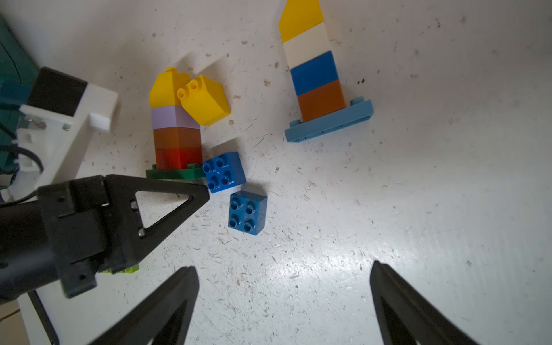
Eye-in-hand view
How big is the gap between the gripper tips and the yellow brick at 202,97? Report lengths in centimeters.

16

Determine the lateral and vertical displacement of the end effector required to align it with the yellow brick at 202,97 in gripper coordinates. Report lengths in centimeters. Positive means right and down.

-8, -6

